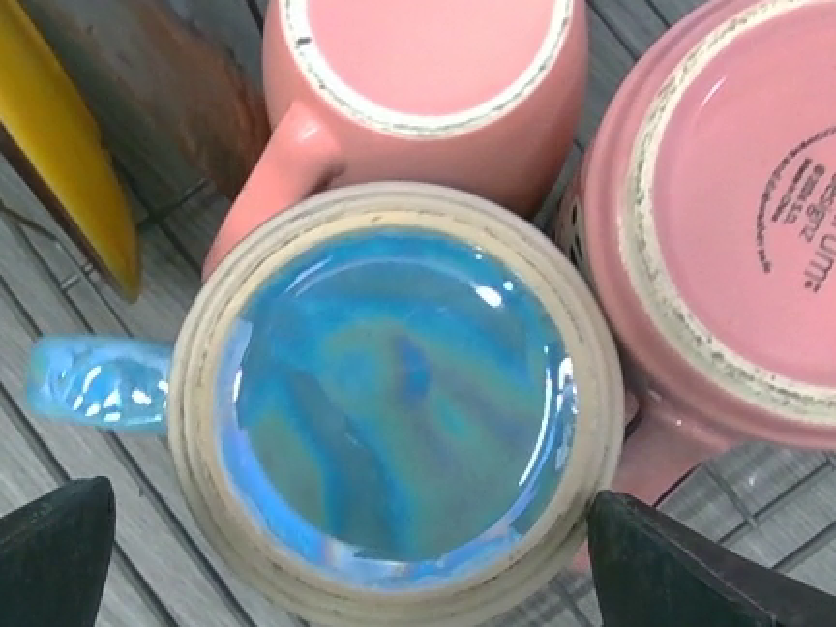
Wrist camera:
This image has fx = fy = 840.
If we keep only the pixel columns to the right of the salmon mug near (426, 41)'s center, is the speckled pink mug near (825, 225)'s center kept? Yes.
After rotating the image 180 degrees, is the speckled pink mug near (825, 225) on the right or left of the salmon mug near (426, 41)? Left.
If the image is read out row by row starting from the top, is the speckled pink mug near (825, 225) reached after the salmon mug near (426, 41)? Yes.
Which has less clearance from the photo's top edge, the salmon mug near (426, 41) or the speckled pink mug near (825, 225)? The salmon mug.
